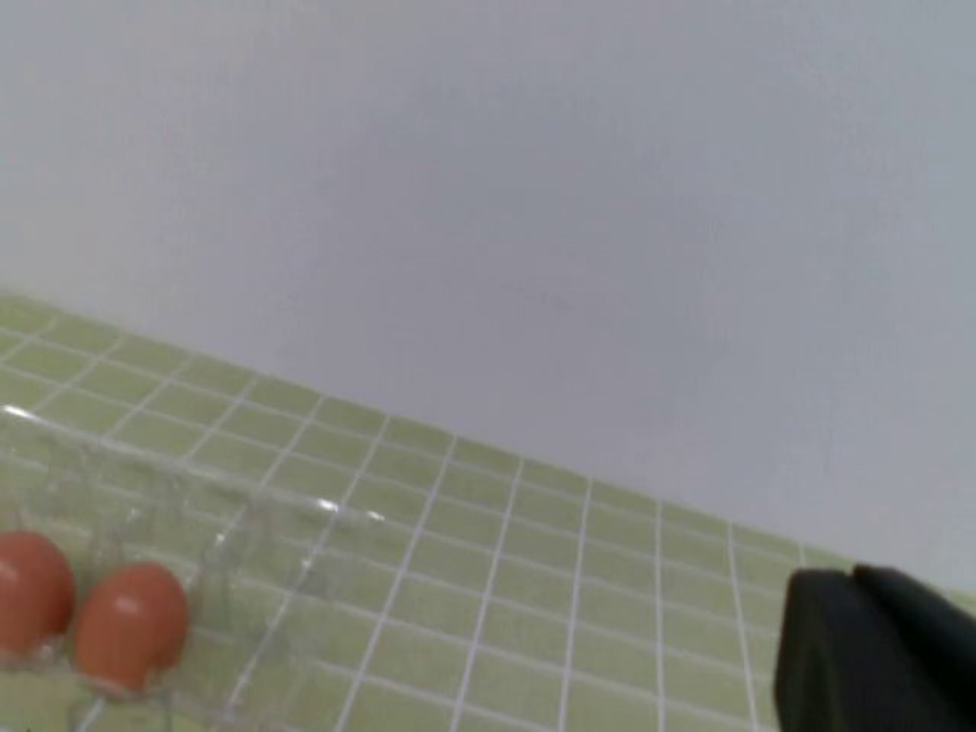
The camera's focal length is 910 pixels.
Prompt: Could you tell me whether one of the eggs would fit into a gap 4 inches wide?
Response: Yes.

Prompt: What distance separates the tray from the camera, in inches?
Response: 19.6

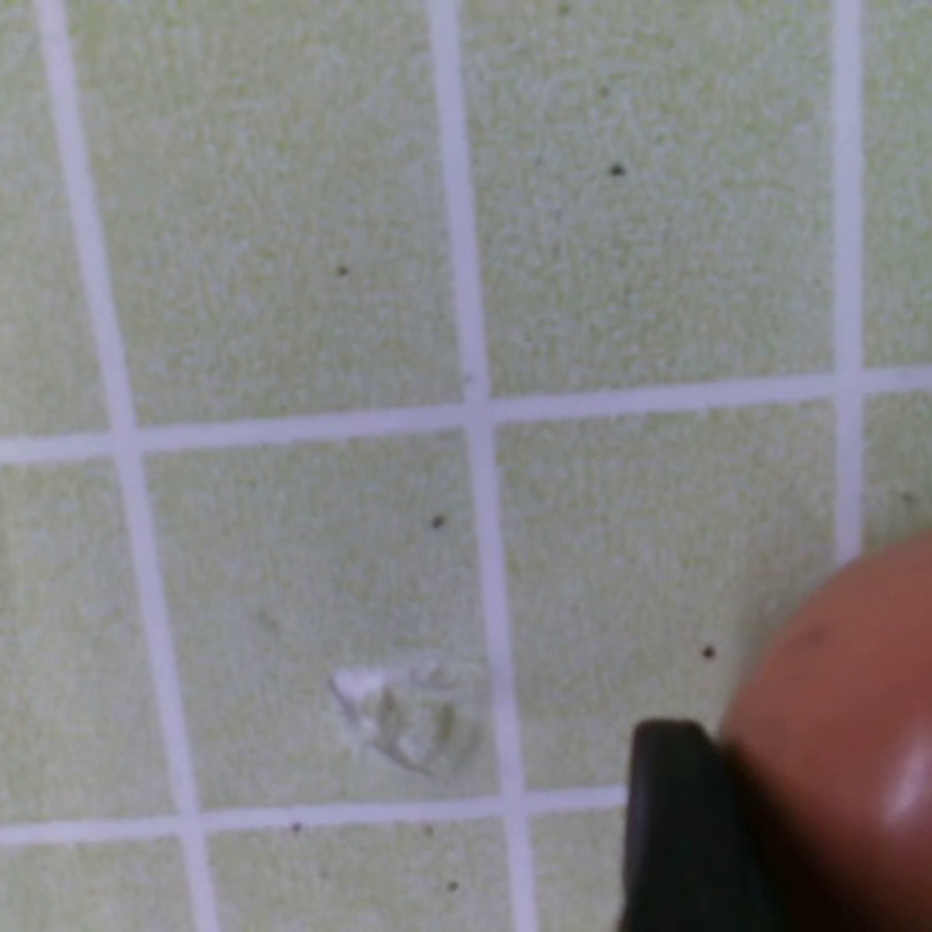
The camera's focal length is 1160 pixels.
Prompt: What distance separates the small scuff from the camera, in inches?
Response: 5.6

